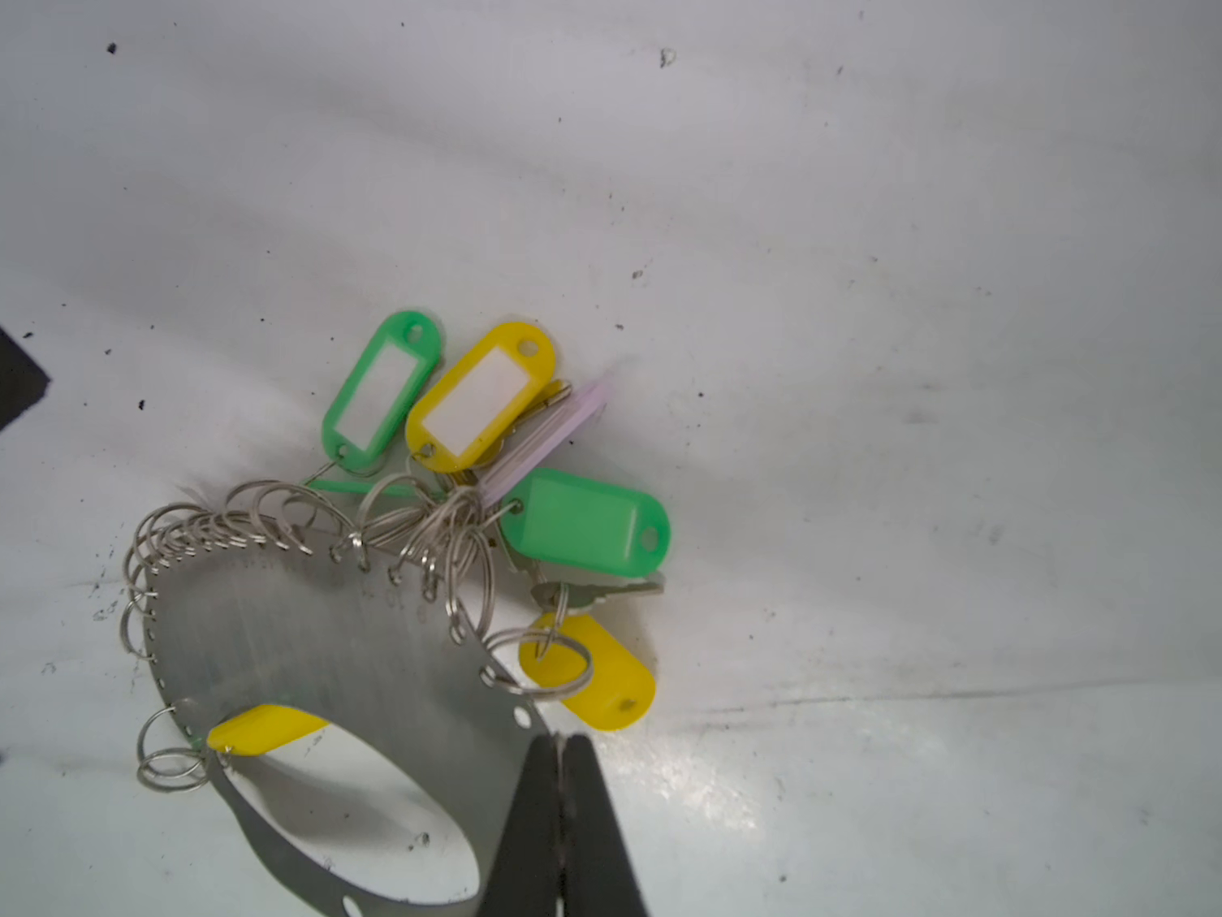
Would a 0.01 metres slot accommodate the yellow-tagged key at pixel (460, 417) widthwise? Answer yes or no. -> no
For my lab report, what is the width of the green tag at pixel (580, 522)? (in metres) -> 0.021 metres
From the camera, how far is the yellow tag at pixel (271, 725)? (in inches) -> 6.0 inches
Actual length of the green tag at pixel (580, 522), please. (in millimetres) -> 42 millimetres
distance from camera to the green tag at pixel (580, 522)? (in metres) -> 0.141 metres
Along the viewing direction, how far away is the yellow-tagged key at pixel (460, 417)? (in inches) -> 6.0 inches
